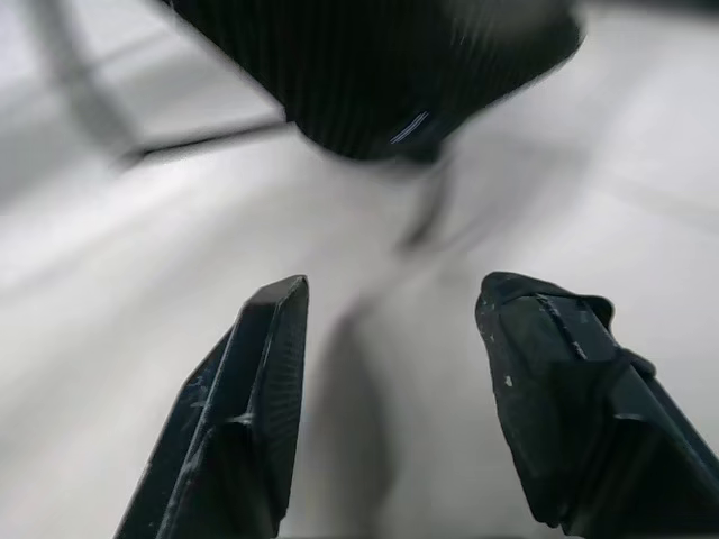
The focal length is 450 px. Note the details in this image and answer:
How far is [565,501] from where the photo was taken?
6.5cm

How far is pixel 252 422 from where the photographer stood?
60 millimetres

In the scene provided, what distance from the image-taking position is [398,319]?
0.116 metres

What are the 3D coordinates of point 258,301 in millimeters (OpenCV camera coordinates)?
(-17, 6, 77)

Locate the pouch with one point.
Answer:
(371, 79)

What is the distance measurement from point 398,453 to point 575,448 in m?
0.040

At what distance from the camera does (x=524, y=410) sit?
72mm

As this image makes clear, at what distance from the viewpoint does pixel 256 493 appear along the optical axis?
0.211ft

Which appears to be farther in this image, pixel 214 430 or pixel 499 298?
pixel 499 298

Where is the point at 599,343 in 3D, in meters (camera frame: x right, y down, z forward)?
(0.037, 0.011, 0.066)

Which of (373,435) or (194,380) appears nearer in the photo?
(194,380)

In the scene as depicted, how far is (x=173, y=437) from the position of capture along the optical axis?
0.059 meters

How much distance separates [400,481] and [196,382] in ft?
0.156

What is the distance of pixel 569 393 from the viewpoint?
0.202 ft

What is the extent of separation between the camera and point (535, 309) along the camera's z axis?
7.6cm

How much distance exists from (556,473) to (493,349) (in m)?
0.025

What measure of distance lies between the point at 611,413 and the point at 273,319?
1.99 inches

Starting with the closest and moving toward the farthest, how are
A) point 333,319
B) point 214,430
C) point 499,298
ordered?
point 214,430, point 499,298, point 333,319
